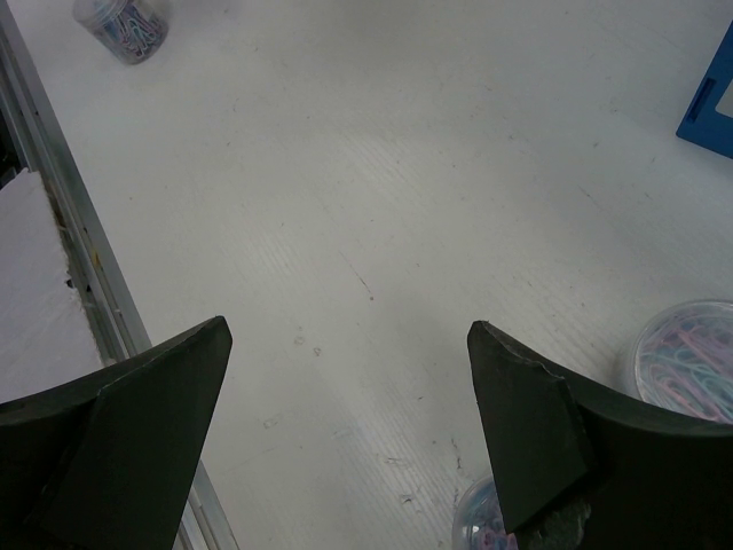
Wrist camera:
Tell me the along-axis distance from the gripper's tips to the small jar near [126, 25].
0.353m more.
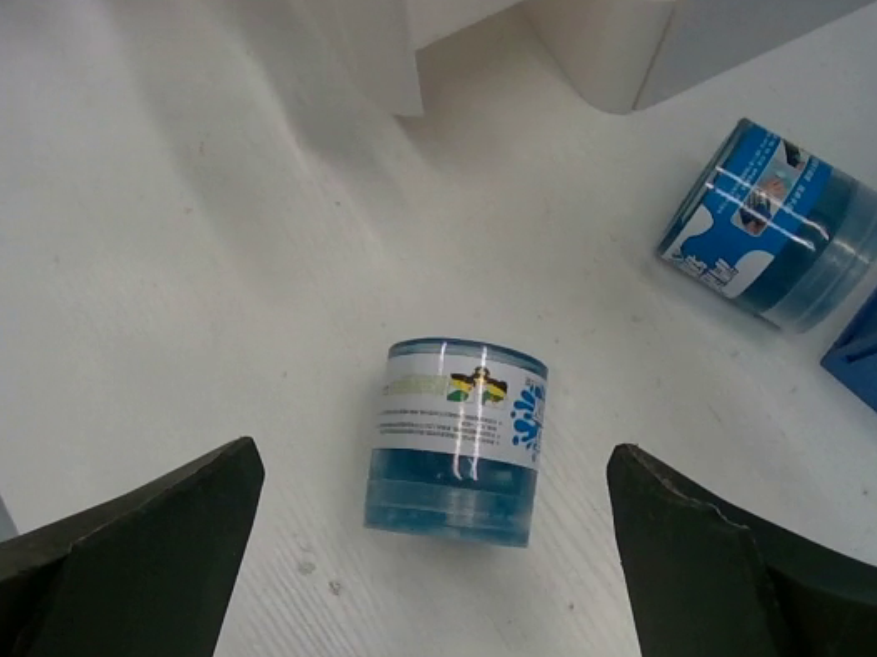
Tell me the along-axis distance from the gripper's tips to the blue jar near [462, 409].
0.056m more.
